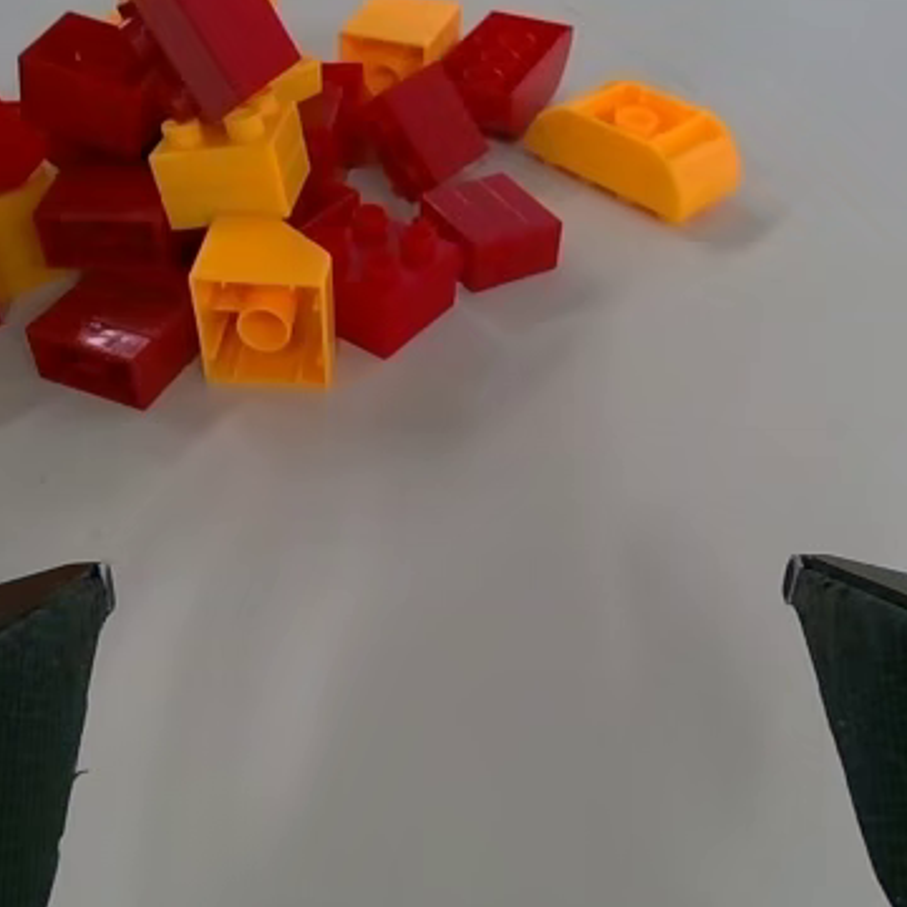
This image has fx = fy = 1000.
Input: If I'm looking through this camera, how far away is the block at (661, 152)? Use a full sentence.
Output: Looking through the camera, the block at (661, 152) is about 27 cm away.
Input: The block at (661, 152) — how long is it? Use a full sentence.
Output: The actual length of the block at (661, 152) is close to 5 cm.
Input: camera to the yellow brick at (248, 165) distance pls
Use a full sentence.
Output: From the lens, the yellow brick at (248, 165) is about 22 cm away.
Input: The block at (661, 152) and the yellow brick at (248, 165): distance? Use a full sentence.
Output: A straight line from the block at (661, 152) to the yellow brick at (248, 165) would be 12 cm long.
